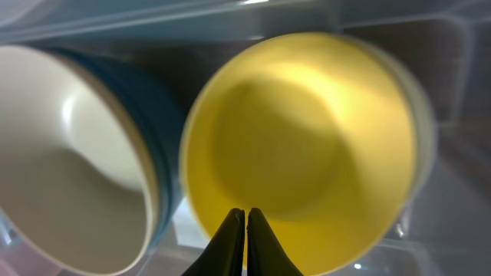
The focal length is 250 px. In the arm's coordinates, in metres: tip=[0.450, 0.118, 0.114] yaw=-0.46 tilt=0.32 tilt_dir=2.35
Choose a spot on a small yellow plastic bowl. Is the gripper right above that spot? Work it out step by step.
Small yellow plastic bowl: pixel (308, 136)
Spot straight below the gripper: (280, 151)
Offset right in the picture ≈ 0.017 m
Offset up in the picture ≈ 0.010 m
Picture right, in the arm's axes = (cos(yaw), sin(yaw)) = (cos(-0.46), sin(-0.46)) = (0.896, -0.444)
Picture up, in the arm's axes = (-sin(yaw), cos(yaw)) = (0.444, 0.896)
Move = offset right × picture right + offset up × picture up = 0.017 × (0.896, -0.444) + 0.010 × (0.444, 0.896) = (0.020, 0.001) m
New position = tip + move = (0.450, 0.118) + (0.020, 0.001) = (0.470, 0.119) m
Length of the move = √(0.020² + 0.001²) = 0.02002 m
Lined up (within 0.02 m)? 0.02002 ≥ 0.02, so no
